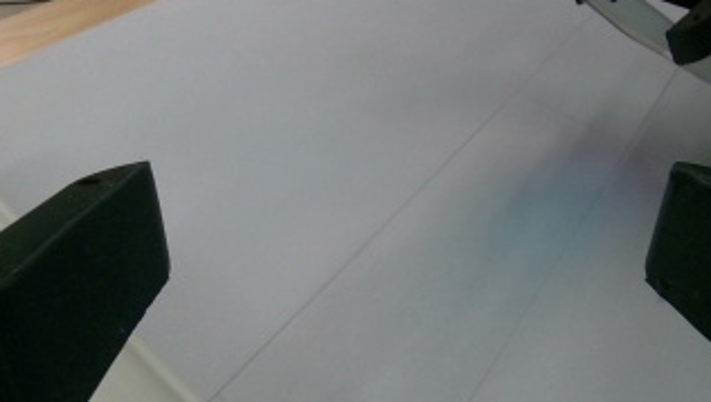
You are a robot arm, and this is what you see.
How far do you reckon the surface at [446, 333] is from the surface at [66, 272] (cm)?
roughly 20.5cm
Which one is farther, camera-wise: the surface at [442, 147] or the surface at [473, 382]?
The surface at [442, 147] is farther.
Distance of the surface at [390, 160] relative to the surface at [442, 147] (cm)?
They're about 3.9cm apart.
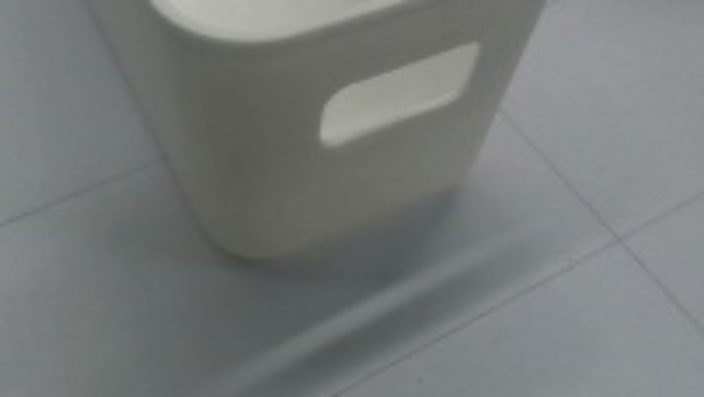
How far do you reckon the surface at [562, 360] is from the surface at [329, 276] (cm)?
roughly 6.8cm
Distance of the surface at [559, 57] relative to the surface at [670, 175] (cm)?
They're about 5.9cm apart.
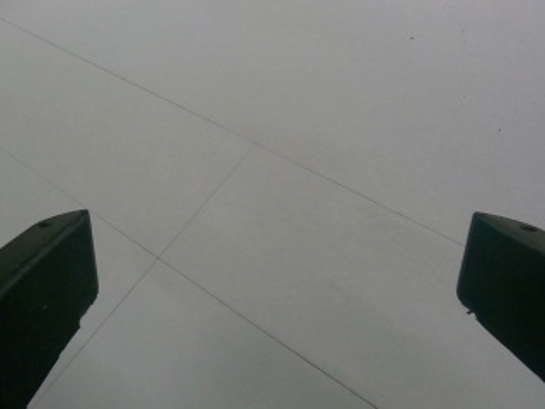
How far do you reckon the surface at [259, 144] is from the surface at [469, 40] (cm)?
roughly 18.3cm
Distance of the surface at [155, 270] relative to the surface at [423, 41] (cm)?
They're about 25.2cm apart.
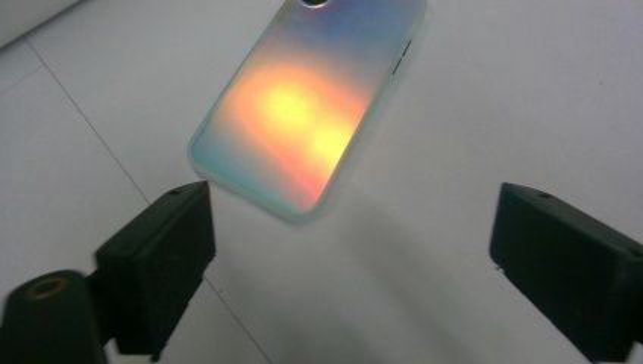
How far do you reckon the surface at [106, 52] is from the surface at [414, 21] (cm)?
roughly 18.2cm
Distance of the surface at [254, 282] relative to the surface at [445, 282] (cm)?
They're about 8.7cm apart.
